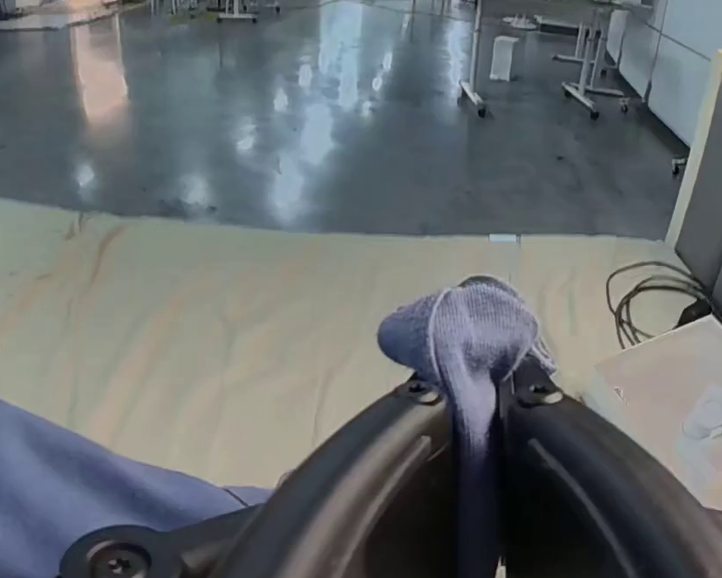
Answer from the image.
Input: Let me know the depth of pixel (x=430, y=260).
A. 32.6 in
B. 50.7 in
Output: A
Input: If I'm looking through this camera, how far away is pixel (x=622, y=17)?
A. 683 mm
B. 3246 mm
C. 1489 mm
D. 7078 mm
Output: B
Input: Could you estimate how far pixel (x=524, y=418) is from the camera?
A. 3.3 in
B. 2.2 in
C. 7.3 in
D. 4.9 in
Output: A
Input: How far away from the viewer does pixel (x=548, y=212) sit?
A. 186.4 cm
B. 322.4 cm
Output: A
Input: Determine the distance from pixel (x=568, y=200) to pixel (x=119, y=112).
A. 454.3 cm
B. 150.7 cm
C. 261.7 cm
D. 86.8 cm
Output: C
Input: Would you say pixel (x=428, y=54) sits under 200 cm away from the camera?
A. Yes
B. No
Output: B
